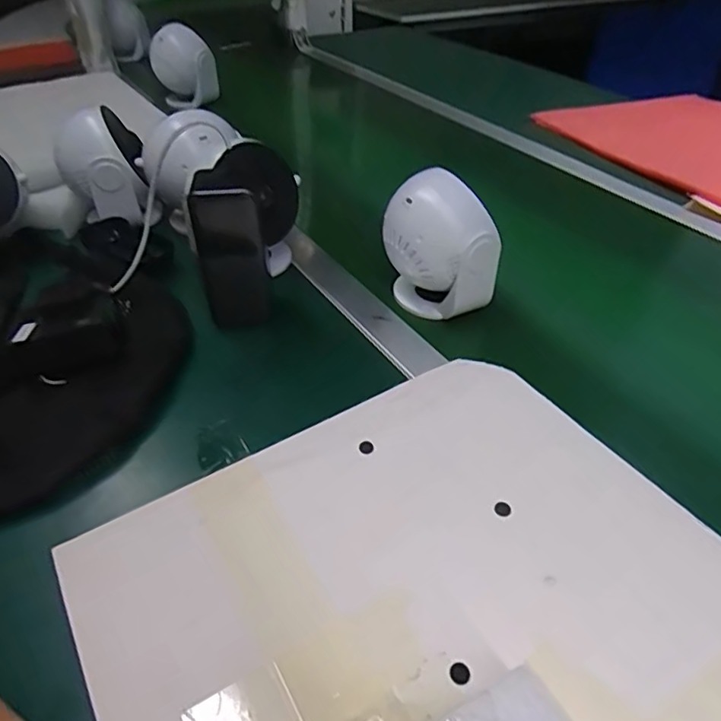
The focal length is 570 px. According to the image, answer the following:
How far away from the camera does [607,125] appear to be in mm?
933

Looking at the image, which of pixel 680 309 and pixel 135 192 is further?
pixel 680 309

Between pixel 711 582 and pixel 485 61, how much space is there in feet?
4.430

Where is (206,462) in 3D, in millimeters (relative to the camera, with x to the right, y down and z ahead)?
(-108, 72, 399)

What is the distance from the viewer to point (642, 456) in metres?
1.114

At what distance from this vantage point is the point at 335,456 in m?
0.401

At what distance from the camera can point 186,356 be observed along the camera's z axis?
18.27 inches

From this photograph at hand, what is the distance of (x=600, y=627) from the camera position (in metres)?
0.309

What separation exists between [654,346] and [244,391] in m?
0.918

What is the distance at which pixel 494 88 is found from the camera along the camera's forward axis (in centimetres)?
139.0

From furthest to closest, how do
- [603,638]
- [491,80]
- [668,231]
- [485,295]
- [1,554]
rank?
[491,80] → [668,231] → [485,295] → [1,554] → [603,638]

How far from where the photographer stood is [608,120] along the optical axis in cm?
93.5

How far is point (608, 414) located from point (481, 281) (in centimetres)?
77.0

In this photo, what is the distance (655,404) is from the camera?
110.6 centimetres

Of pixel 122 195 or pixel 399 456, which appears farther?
pixel 122 195

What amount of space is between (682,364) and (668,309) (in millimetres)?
109

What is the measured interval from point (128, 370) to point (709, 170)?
905 mm

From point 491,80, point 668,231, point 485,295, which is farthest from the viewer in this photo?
point 491,80

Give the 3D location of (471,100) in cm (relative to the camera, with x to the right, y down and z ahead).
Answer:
(27.3, -64.2, 140.4)

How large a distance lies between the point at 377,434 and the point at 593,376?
869mm

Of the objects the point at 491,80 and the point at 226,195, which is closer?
the point at 226,195

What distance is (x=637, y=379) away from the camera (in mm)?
1117

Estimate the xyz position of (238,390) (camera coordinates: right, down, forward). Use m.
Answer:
(-0.100, 0.025, 0.464)
